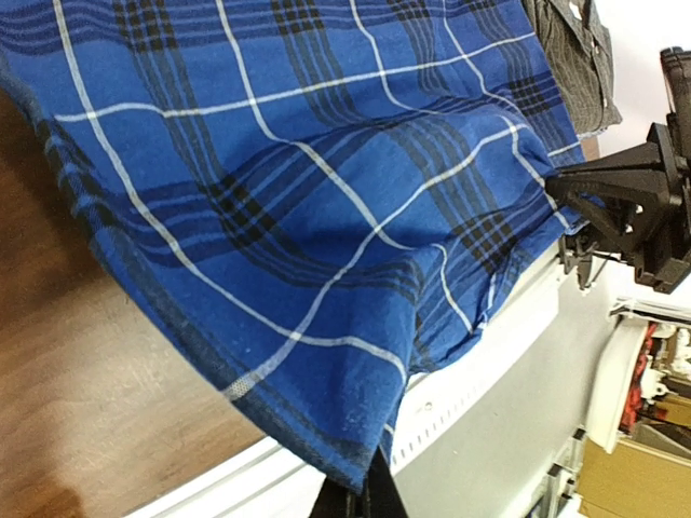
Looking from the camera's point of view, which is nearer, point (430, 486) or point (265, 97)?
point (265, 97)

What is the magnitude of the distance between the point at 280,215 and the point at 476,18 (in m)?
0.28

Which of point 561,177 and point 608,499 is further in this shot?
point 608,499

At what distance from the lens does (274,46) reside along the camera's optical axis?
202mm

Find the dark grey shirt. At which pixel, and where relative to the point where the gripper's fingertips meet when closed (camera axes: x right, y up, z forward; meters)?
(572, 59), offset (0.270, 0.315, 0.251)

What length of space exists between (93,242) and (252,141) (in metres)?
0.11

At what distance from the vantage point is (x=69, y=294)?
0.16 metres

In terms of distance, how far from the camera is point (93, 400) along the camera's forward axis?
170 millimetres

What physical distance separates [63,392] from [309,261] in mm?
169

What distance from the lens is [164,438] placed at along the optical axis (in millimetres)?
197

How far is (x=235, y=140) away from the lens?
0.19 metres

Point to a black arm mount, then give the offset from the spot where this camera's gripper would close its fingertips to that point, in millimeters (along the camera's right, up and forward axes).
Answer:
(637, 205), offset (178, 94, 86)

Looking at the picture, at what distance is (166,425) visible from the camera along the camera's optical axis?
198mm

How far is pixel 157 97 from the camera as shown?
0.17 m

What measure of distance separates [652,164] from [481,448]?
37.5cm

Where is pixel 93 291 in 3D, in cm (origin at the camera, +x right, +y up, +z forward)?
(-14.6, -1.2, 16.7)

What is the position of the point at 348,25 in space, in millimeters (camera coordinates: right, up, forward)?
(-5, 181, 227)

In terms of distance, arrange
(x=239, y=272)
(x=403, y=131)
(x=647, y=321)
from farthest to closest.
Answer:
1. (x=647, y=321)
2. (x=403, y=131)
3. (x=239, y=272)

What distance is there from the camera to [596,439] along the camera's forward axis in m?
0.62

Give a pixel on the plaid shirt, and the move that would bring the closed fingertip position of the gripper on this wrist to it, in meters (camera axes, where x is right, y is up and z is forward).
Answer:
[302, 216], offset (-0.027, 0.080, 0.089)
